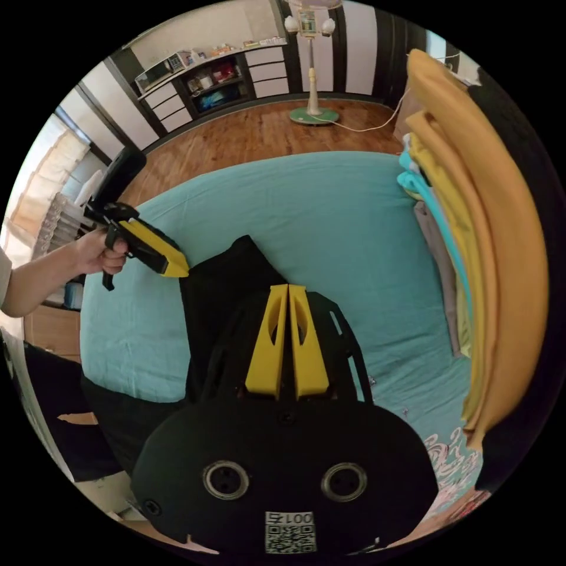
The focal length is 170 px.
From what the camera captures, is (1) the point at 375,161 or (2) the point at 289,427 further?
(1) the point at 375,161

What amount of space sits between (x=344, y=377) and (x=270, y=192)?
1.045 ft

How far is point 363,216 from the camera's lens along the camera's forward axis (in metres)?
0.26

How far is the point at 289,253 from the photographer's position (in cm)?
26.0

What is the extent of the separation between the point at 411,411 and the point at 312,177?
481 mm

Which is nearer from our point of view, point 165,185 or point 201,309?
point 201,309

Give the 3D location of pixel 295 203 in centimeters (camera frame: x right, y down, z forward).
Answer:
(1.9, -15.3, 27.5)

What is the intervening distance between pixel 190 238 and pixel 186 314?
14.8 cm

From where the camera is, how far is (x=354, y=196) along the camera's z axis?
26.7 centimetres

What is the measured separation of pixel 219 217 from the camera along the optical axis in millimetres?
288

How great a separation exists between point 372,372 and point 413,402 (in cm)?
11.8

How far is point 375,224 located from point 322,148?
4.083 feet

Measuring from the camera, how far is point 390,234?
25.0 cm

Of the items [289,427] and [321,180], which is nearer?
[289,427]

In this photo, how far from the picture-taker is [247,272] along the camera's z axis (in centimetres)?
25.6

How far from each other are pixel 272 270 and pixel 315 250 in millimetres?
75

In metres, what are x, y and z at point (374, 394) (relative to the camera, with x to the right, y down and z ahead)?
(0.141, 0.167, 0.207)

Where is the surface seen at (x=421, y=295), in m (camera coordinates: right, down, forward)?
(0.236, 0.012, 0.228)

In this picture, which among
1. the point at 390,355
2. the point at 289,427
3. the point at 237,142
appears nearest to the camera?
the point at 289,427

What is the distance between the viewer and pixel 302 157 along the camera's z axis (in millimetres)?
296

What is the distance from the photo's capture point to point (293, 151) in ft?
3.38

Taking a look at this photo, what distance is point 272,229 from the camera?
27.0cm

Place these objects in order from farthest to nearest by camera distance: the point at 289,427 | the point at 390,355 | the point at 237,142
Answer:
the point at 237,142, the point at 390,355, the point at 289,427
